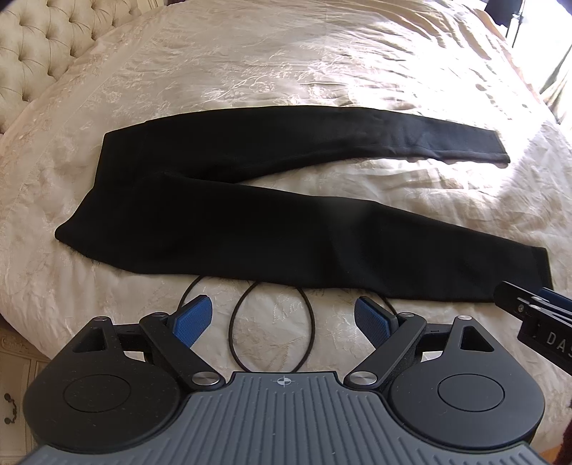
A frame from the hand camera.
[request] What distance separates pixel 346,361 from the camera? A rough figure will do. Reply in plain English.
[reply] The camera sees pixel 346,361 at a depth of 0.25 m.
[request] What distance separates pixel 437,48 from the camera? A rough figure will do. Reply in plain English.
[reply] The camera sees pixel 437,48 at a depth of 0.60 m.
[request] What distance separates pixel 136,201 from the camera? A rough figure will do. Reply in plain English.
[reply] The camera sees pixel 136,201 at a depth of 0.36 m.
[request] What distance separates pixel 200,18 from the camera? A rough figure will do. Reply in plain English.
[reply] The camera sees pixel 200,18 at a depth of 0.80 m.
